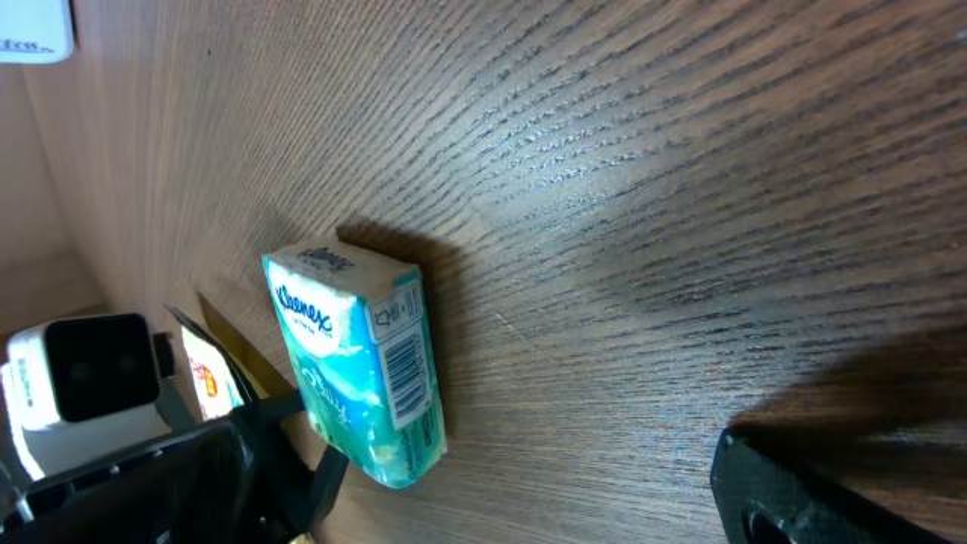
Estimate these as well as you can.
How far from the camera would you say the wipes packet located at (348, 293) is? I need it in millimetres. I'd estimate 123 millimetres.
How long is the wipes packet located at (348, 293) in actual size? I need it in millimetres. Estimated 79 millimetres.
